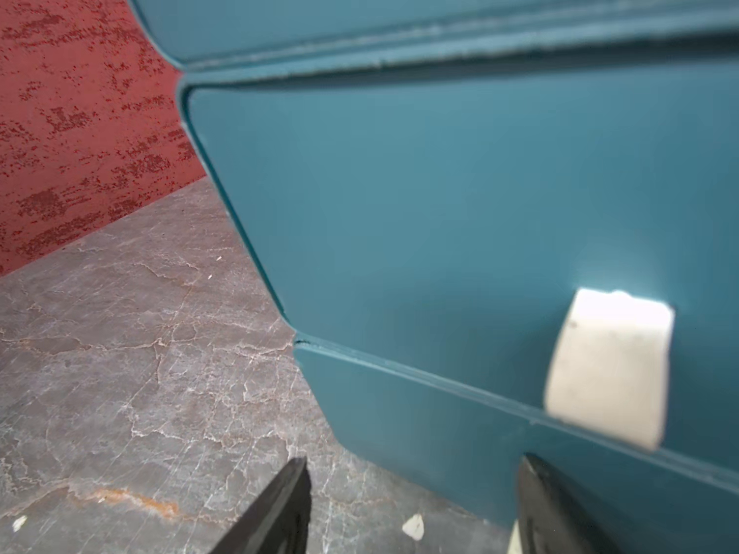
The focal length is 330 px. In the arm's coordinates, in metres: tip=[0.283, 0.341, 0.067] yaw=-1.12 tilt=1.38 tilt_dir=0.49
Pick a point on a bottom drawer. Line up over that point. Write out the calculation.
Bottom drawer: pixel (710, 529)
Going straight down, the gripper lands at: (434, 549)
Gap right in the image: about 0.070 m
Gap up in the image: about -0.015 m, after correcting for the viewing angle (in raw pixels, the point is above the landing spot)
Image right, in the arm's axes = (cos(yaw), sin(yaw)) = (cos(-1.12), sin(-1.12)) = (0.436, -0.900)
Image up, in the arm's axes = (-sin(yaw), cos(yaw)) = (0.900, 0.436)
Move = gap right * image right + gap up * image up = 0.070 * (0.436, -0.900) + (-0.015) * (0.900, 0.436) = (0.017, -0.070) m
Target = tip + move = (0.283, 0.341) + (0.017, -0.070) = (0.300, 0.271) m
Length of the move = sqrt(0.017^2 + (-0.070)^2) = 0.072 m
Lined up before moving (within 0.02 m)? 0.072 >= 0.02, so no
